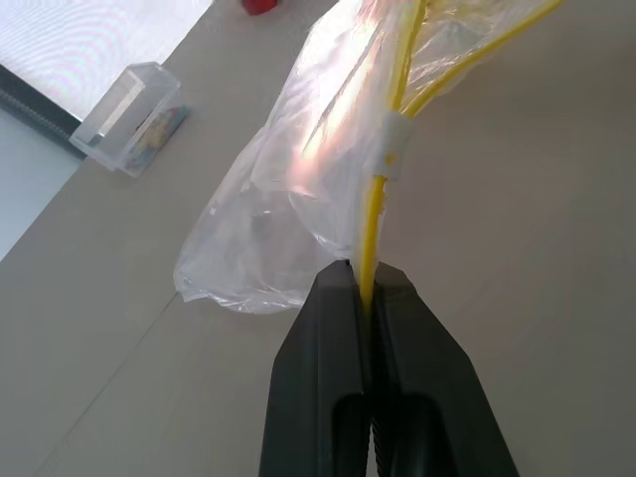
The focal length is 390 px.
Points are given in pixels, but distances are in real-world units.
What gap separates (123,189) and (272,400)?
0.454 meters

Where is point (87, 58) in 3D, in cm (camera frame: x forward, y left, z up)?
(71.2, 42.7, 34.4)

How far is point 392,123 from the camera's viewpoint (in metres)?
0.076

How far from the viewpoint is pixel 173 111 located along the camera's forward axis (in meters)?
0.437

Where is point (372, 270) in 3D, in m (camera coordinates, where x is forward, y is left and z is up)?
(0.079, -0.011, -0.006)

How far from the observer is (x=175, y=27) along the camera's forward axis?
0.715 metres

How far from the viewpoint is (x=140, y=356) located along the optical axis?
0.867ft

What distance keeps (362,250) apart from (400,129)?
2.5 centimetres

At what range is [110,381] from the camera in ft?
0.886

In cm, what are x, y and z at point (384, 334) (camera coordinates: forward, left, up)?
(6.8, -1.1, -1.6)

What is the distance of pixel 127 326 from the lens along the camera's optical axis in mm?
290

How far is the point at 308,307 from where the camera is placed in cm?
7.3

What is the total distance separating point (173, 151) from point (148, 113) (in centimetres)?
5.1

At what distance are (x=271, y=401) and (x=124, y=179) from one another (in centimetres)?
47.3

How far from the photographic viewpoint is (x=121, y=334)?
28.9cm

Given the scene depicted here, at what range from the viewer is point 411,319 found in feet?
0.229
